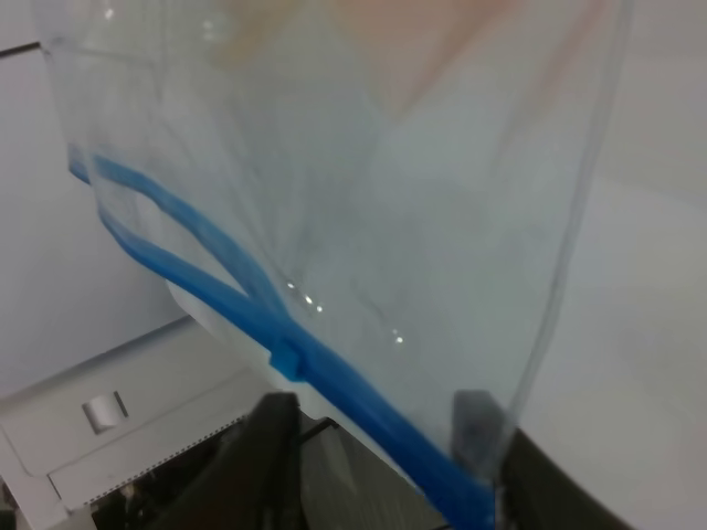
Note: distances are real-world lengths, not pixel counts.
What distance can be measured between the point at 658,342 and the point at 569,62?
0.284 feet

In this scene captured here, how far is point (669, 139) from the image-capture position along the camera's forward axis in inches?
6.69

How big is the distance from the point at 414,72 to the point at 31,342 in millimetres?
718

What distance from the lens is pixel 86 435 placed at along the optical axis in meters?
1.312

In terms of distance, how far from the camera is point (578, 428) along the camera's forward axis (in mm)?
250

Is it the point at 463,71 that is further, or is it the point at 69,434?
the point at 69,434

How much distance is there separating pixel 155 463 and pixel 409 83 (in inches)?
52.00

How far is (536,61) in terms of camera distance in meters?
0.192

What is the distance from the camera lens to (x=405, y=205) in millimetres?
276

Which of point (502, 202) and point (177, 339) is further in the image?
point (177, 339)

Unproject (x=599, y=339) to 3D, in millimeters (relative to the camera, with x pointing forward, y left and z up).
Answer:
(222, -80, -24)

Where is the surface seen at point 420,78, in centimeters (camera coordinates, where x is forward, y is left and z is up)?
(23.6, -2.2, 6.5)

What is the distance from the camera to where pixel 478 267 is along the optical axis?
10.05 inches

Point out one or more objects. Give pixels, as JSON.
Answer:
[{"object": "strip", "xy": [333, 377]}]

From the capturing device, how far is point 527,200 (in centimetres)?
21.9

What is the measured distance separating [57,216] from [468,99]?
0.658m

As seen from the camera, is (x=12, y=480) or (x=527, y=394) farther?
(x=12, y=480)

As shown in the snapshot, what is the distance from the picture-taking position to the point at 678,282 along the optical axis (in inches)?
7.35
